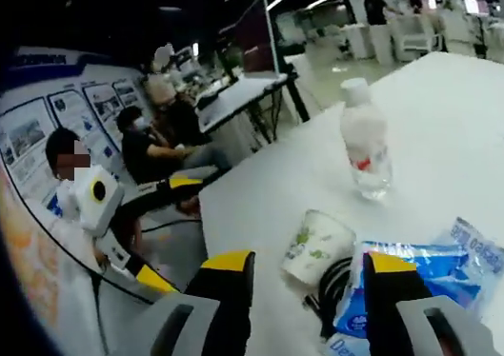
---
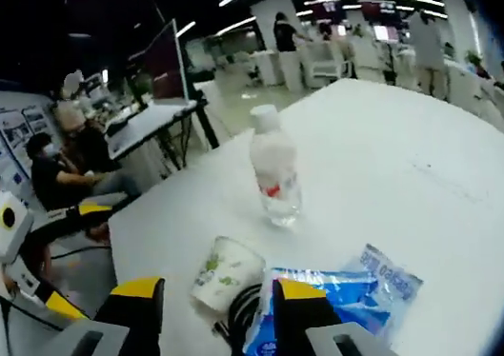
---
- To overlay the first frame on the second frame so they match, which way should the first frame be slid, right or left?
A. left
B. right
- A. left
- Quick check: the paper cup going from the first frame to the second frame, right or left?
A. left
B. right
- A. left
